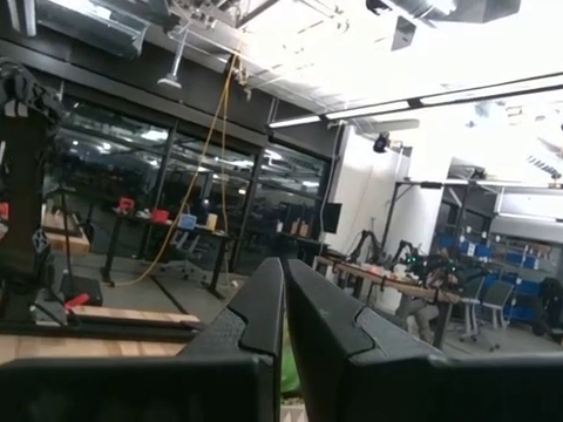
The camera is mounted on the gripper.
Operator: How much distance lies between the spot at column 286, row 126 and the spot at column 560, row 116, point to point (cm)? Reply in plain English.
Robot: About 289 centimeters.
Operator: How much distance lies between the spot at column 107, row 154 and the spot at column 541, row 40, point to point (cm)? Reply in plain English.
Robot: About 406 centimeters.
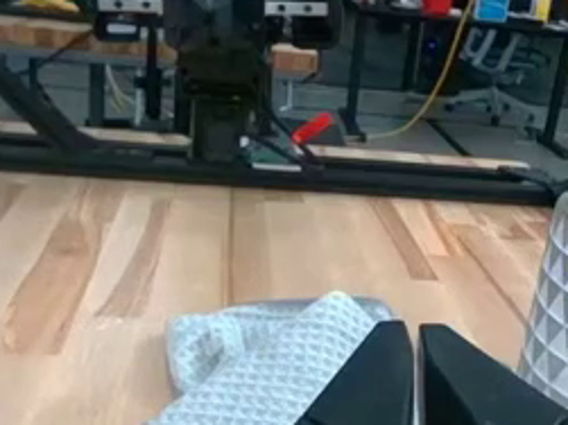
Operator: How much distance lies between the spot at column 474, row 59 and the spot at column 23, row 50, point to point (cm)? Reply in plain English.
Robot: About 298 centimeters.
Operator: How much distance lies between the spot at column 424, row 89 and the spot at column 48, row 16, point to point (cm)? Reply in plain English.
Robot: About 274 centimeters.
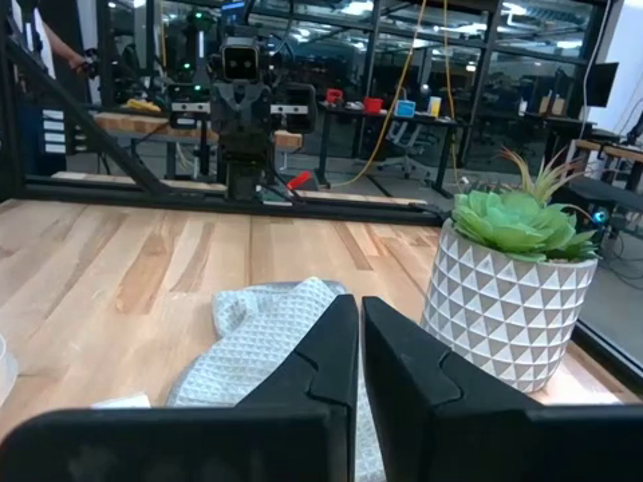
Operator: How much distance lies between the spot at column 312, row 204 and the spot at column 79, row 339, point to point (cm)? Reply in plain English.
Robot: About 50 centimeters.
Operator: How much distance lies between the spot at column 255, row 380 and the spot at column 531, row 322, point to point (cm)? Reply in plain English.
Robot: About 23 centimeters.
